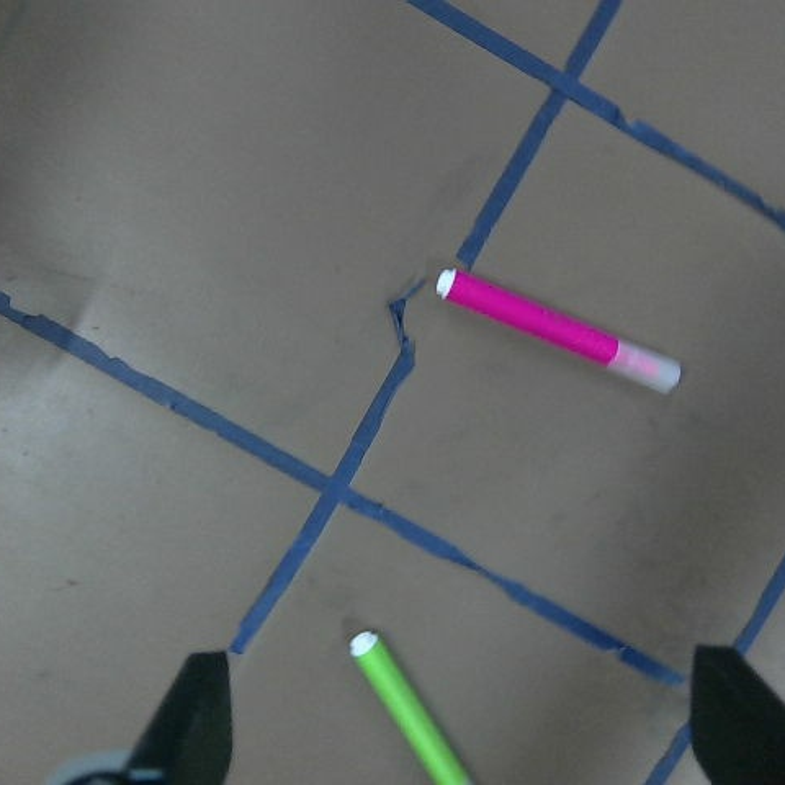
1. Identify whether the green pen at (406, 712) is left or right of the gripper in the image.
Left
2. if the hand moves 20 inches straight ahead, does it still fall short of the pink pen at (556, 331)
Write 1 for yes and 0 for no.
0
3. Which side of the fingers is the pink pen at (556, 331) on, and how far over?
Right 2.6 inches
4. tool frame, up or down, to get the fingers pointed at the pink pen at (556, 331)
Up
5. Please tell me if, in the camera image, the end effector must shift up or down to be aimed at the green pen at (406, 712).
Down
